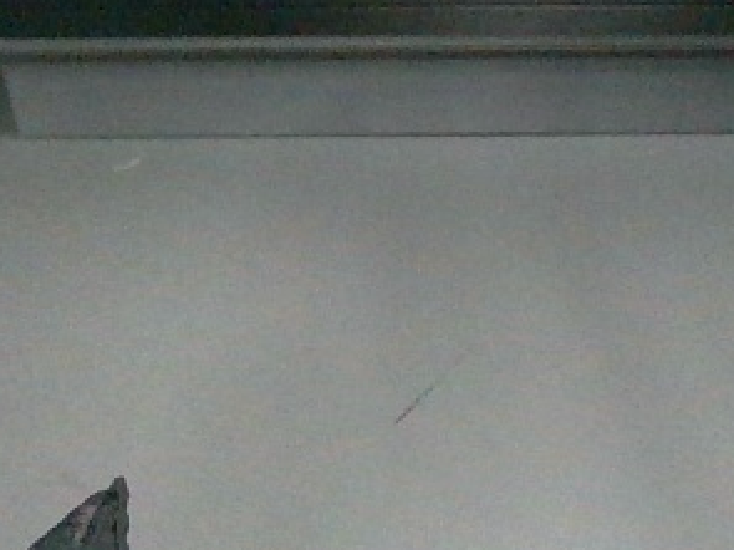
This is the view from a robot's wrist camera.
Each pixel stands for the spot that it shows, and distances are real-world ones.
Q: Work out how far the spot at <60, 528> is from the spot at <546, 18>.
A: Approximately 145 centimetres
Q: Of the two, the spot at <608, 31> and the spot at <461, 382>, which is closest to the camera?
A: The spot at <461, 382>
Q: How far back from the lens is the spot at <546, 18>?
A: Approximately 146 centimetres
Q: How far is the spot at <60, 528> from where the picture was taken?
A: Approximately 9 centimetres
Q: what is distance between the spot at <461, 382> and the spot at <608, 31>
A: Approximately 68 centimetres
